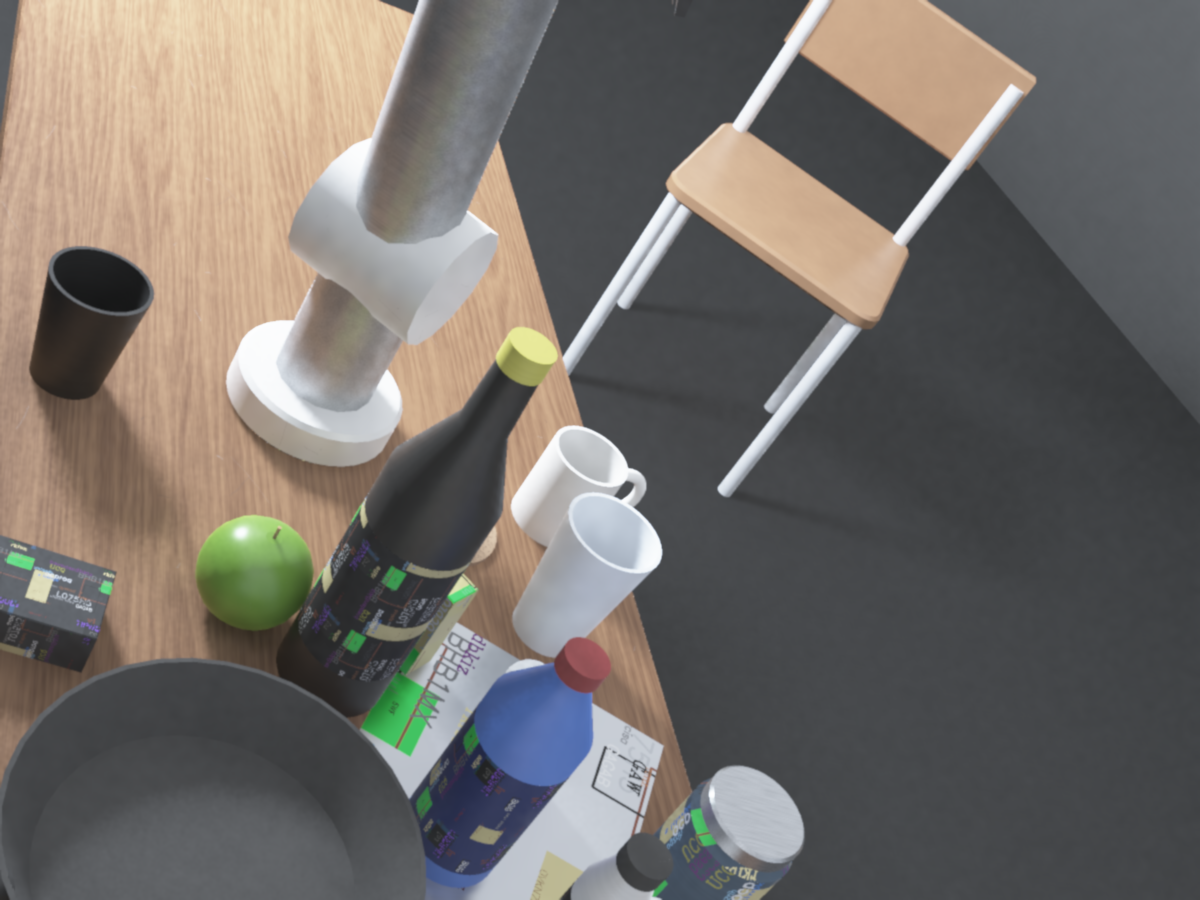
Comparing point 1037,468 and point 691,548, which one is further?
point 1037,468

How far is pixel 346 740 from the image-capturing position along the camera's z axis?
0.89 metres

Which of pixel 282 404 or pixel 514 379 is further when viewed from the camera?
pixel 282 404

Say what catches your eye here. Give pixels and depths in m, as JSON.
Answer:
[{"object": "jar", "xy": [731, 838], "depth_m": 0.898}]

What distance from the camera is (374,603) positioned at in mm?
882

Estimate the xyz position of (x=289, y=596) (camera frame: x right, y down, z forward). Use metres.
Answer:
(-0.200, 0.094, 0.931)

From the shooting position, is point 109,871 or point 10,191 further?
point 10,191

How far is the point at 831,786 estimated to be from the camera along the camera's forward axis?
7.448ft

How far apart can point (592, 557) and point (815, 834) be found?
4.271 feet

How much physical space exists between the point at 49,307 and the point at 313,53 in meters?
0.71

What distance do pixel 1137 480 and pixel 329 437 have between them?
3.11 meters

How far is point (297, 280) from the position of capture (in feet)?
4.19

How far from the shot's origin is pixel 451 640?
3.447 feet

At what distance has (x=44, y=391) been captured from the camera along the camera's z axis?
1026mm

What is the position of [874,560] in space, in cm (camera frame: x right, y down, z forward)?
(53.6, 21.6, 282.0)

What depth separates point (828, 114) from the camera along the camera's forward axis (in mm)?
4635

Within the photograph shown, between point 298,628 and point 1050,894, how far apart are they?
180.1 cm

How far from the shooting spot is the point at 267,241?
129.6cm
